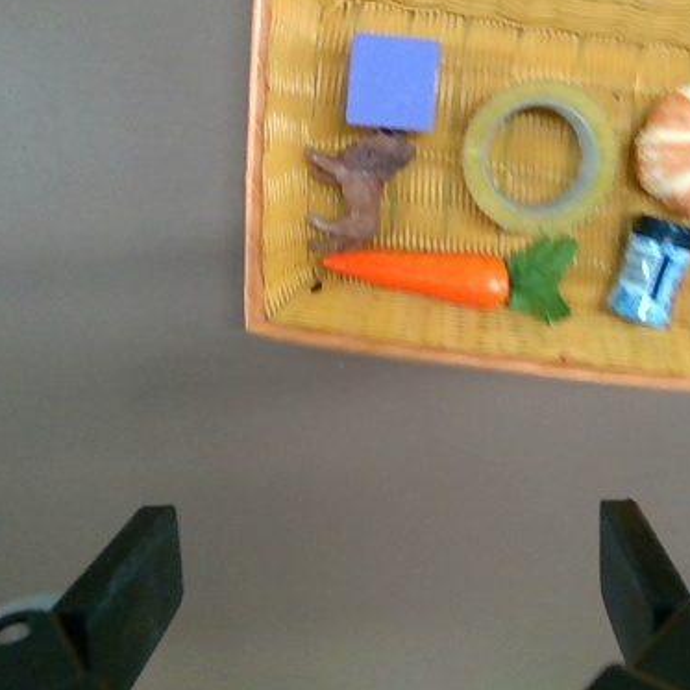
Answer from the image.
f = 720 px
**Suppose the croissant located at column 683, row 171 gets carried past the tape to its far side. Would it go left or right across the image?
[A] right [B] left**
B

**If claim one is that the tape is narrower than the brown basket located at column 622, row 32 and claim two is that the tape is wider than the brown basket located at column 622, row 32, which is mistaken, claim two or claim one?
[A] claim one [B] claim two**
B

**If the croissant rolls and bumps the tape, does the tape get pushed right or left as the camera sees it?
[A] left [B] right**
A

**For the part of the brown basket located at column 622, row 32 to be kept by the crop, which half of the frame should be trimmed off, right or left?
[A] left [B] right**
A

